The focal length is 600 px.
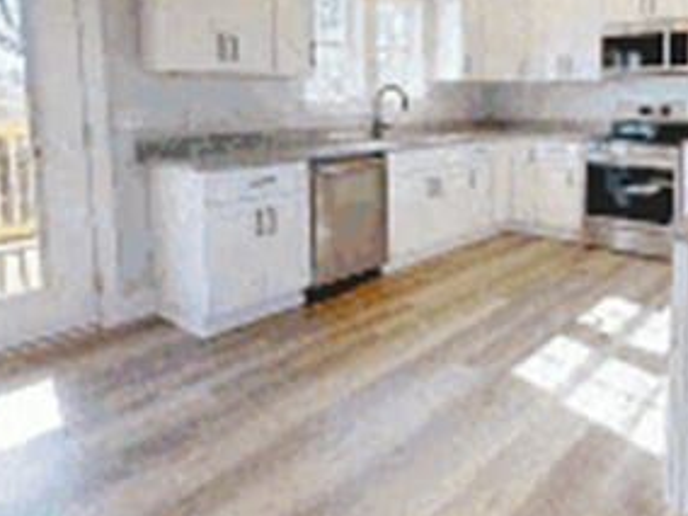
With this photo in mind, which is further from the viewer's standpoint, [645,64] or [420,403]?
[645,64]

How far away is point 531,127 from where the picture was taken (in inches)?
209

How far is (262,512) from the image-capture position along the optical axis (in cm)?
209

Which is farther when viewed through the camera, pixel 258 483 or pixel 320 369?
pixel 320 369

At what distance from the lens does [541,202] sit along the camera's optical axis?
4694 mm

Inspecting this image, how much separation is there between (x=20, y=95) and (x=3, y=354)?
1224 mm

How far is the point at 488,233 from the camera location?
490cm

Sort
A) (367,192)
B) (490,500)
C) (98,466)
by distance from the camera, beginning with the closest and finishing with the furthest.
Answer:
(490,500)
(98,466)
(367,192)

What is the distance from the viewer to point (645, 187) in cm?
398

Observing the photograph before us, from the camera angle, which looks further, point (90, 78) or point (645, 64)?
point (645, 64)

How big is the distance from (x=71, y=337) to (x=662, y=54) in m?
4.12

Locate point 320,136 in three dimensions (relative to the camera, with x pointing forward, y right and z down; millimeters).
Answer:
(4368, -127, -905)

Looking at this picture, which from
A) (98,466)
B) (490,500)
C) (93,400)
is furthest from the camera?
(93,400)

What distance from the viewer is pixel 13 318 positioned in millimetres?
3348

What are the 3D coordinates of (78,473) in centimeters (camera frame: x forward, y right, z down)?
(239, -83, 67)

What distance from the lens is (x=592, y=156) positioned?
14.0 ft

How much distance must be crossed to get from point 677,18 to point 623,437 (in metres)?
3.20

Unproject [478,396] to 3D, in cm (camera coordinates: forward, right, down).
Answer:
(257, 59, 56)

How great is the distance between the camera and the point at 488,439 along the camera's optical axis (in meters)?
2.28

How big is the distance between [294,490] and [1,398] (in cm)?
146

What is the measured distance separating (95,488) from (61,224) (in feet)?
4.99

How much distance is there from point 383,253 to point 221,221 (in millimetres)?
1196

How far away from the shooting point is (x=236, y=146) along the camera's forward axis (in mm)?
3882
